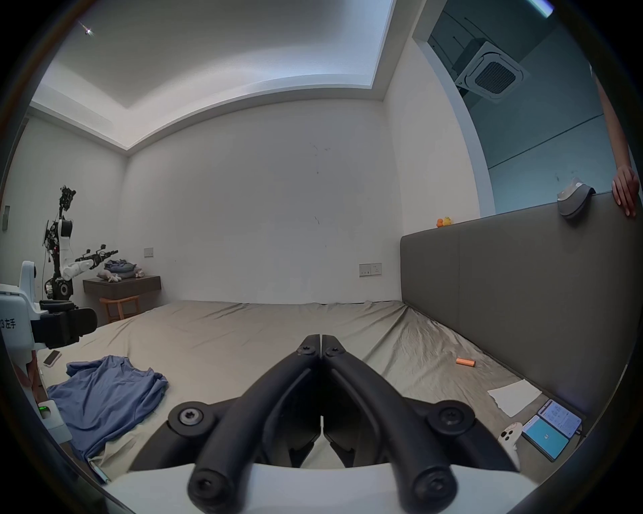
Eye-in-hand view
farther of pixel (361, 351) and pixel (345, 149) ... pixel (345, 149)
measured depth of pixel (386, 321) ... 0.97 m
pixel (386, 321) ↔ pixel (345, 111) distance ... 1.74 m
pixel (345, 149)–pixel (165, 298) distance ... 2.20 m
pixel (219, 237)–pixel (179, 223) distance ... 0.50 m
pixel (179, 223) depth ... 1.43 m
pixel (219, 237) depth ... 1.43 m
